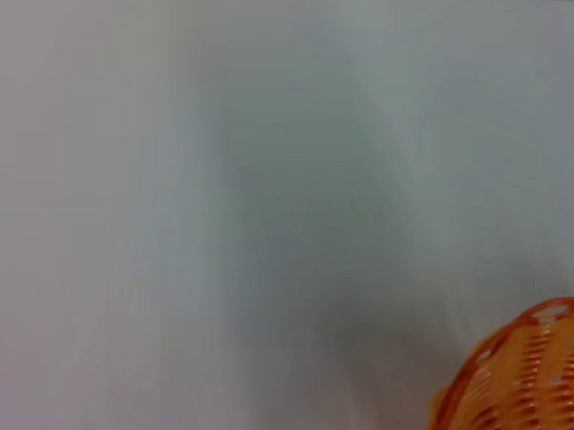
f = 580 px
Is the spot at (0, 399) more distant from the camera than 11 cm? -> yes
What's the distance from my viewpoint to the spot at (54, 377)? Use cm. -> about 20.9 cm
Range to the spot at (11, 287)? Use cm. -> about 21.6 cm
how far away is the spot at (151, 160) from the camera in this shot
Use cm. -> about 26.1 cm
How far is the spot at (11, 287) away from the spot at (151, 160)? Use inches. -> about 3.1 in
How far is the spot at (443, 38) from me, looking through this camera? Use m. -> about 0.388 m
